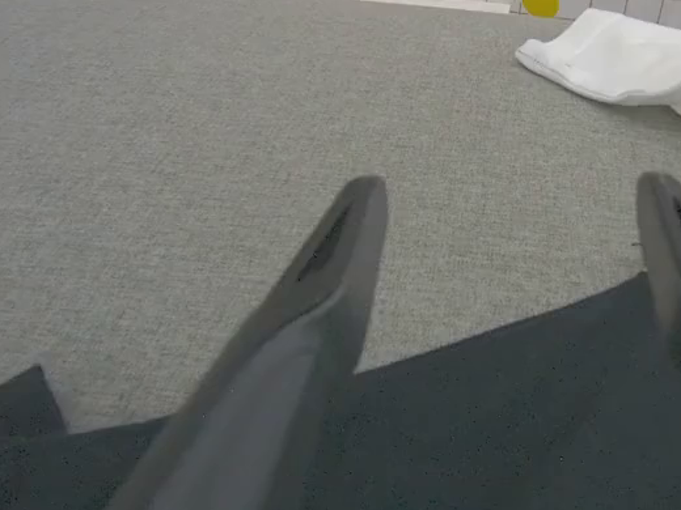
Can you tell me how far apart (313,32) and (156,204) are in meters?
0.15

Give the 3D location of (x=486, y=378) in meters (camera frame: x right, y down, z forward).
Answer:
(0.044, 0.037, 0.199)

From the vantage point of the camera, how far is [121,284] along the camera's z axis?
0.24 meters

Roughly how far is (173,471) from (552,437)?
14.1 cm

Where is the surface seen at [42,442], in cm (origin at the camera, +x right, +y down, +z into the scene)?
(-7.6, 4.8, 19.8)

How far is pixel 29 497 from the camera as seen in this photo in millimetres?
188

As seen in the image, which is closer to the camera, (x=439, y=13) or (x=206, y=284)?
(x=206, y=284)

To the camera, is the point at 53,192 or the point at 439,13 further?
the point at 439,13

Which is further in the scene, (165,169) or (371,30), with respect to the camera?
(371,30)

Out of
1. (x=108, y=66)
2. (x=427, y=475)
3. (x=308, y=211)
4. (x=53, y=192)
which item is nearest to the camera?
(x=427, y=475)

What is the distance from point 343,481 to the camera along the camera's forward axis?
18.5 centimetres

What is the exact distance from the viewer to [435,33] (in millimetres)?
360

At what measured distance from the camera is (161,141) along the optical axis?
300 millimetres

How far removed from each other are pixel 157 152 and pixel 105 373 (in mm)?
110

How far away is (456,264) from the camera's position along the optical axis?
0.761 ft

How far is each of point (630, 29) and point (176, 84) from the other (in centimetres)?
23.8

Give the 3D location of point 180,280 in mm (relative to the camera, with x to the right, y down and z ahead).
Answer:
(-54, 7, 242)

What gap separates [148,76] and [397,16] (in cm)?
14.3

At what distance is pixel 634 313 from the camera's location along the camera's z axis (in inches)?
8.15

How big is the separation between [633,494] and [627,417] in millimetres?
22

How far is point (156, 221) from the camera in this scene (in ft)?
0.87

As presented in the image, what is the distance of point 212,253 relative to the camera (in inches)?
9.82

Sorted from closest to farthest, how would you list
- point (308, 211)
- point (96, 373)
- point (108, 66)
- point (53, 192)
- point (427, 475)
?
point (427, 475) < point (96, 373) < point (308, 211) < point (53, 192) < point (108, 66)
